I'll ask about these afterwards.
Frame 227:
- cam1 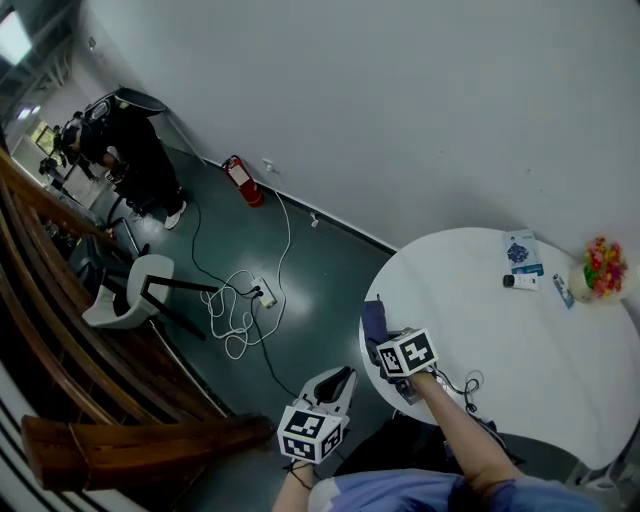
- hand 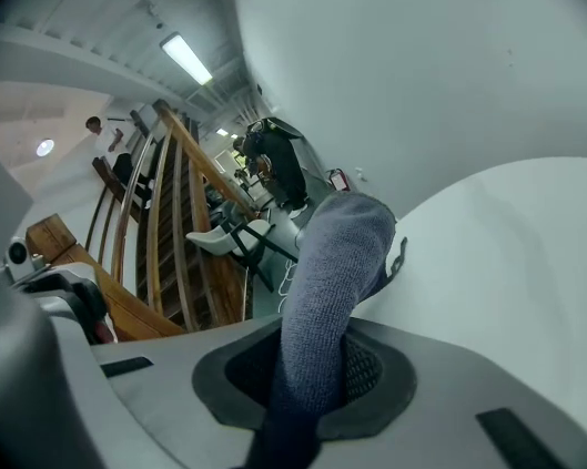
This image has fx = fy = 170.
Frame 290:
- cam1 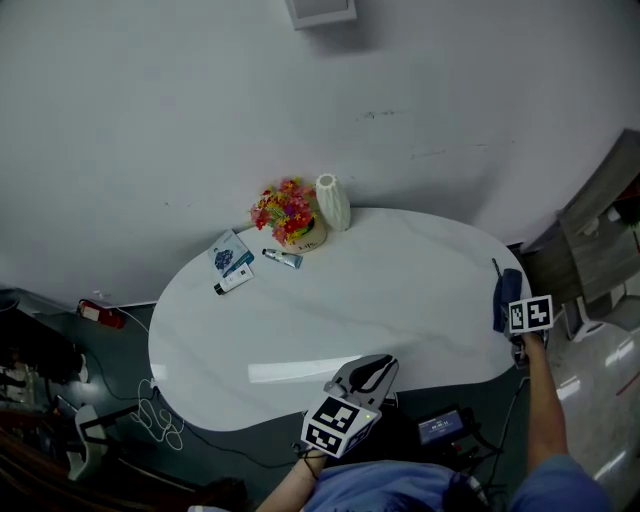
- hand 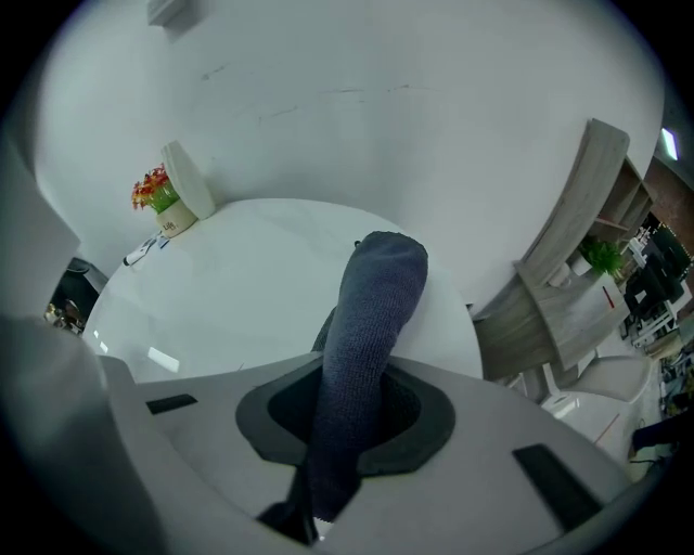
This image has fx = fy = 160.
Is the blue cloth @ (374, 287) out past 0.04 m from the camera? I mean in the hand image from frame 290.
Yes.
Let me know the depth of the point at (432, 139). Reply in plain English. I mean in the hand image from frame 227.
About 0.40 m.
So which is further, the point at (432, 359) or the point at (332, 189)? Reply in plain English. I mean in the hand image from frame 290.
I'd go with the point at (332, 189).
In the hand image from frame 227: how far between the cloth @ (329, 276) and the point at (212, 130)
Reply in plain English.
4.44 m or so.
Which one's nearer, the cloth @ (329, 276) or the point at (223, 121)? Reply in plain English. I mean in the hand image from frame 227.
The cloth @ (329, 276) is nearer.
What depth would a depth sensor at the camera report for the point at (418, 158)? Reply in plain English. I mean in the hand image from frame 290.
Around 0.30 m.
